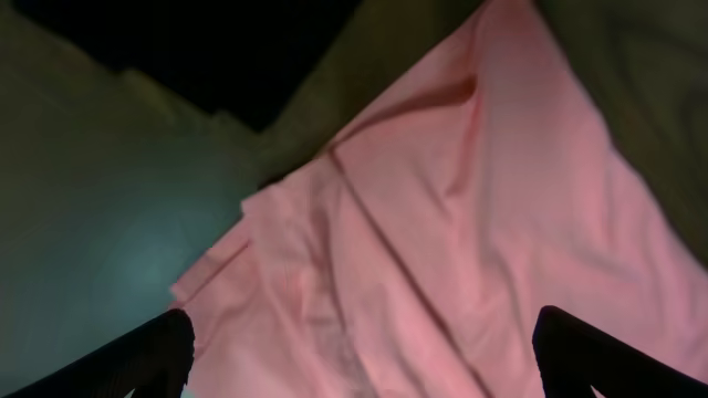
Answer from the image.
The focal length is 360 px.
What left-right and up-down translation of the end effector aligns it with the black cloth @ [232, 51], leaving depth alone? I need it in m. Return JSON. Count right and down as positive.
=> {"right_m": -0.077, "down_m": -0.057}
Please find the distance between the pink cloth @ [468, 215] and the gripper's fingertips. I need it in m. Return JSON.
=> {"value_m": 0.187}
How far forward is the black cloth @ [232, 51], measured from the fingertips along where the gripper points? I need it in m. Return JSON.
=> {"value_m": 0.170}
